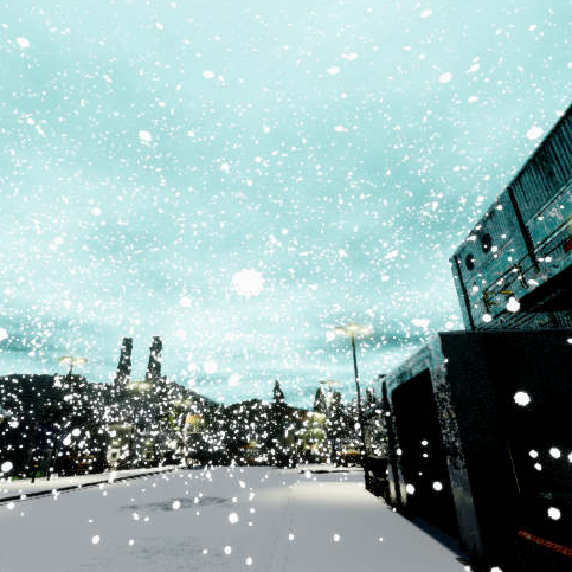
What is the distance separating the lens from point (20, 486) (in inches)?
1052

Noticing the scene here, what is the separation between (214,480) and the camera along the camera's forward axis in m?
33.8

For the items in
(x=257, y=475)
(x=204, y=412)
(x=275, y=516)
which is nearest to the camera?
(x=275, y=516)

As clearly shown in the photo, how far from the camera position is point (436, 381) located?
10.2 meters

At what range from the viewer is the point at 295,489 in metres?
23.1

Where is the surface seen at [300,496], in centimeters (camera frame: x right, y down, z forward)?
(66, 1081, 2005)

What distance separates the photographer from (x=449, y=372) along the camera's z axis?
30.9ft

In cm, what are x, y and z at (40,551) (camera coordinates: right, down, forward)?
(-699, 751, 1077)

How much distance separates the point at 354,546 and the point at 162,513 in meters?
10.5

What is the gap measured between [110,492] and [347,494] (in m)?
15.8

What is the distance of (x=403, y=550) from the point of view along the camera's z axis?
32.2 ft

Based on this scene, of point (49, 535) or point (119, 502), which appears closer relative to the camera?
point (49, 535)

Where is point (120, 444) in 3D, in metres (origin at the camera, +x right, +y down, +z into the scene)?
(-20.50, 19.42, 46.49)

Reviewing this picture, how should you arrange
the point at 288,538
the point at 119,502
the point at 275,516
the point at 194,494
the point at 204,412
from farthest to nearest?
the point at 204,412, the point at 194,494, the point at 119,502, the point at 275,516, the point at 288,538

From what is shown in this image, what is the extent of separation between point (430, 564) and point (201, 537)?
7.28 meters

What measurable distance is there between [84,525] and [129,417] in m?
53.4

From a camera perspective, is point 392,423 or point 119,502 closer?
point 392,423

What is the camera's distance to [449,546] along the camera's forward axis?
10.2m

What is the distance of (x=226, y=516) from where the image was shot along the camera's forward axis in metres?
16.0

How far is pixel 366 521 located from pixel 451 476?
189 inches

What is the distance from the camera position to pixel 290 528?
1222 cm

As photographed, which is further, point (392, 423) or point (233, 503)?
point (233, 503)

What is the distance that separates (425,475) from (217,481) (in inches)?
956
